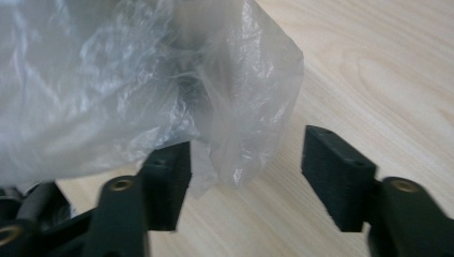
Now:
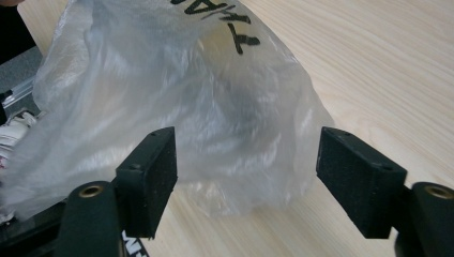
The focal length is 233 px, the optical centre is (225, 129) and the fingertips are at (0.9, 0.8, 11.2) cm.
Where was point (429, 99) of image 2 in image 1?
[436, 11]
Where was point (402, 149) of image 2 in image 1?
[399, 82]
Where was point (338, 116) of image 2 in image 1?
[318, 51]
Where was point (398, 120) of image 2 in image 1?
[395, 45]
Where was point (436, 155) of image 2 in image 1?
[443, 84]
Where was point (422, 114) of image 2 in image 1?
[425, 32]
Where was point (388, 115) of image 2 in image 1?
[381, 40]
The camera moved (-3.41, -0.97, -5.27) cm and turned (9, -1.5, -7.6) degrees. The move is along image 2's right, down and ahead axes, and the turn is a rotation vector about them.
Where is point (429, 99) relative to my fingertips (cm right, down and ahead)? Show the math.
In image 1: (436, 11)
Lens distortion: small
With the camera's turn undone = (436, 11) rotated by (-9, 1.5, 7.6) degrees = (446, 79)
Shift in y = 79 - 99 = -20 px
Pixels from centre = 79 - 129 = -50 px
Depth = (focal length * move down - pixels from centre * move ahead) / shift = (233 * (-0.97) - (-50) * (-5.27)) / (-20) = (-226.01 - 263.5) / (-20) = -489.51 / (-20) = 24.5 cm
Right of the camera: about 21.7 cm
Down from the camera: about -3.2 cm
Offset = (right, down, depth) - fingertips = (21.7, -3.2, 24.5) - (0.9, 0.8, 11.2) = (20.8, -4.0, 13.3) cm
Is that point where the fingertips would close? no
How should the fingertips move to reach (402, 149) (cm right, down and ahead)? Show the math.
In image 1: (399, 82)
Lens distortion: small
With the camera's turn undone = (399, 82) rotated by (-9, 1.5, 7.6) degrees = (409, 142)
Shift in x = 409 - 402 = 7 px, too small to triangulate
Estimated depth: about 23.5 cm
Right of the camera: about 18.0 cm
Down from the camera: about 2.1 cm
Offset = (right, down, depth) - fingertips = (18.0, 2.1, 23.5) - (0.9, 0.8, 11.2) = (17.1, 1.3, 12.3) cm
Is that point where the fingertips would close? no
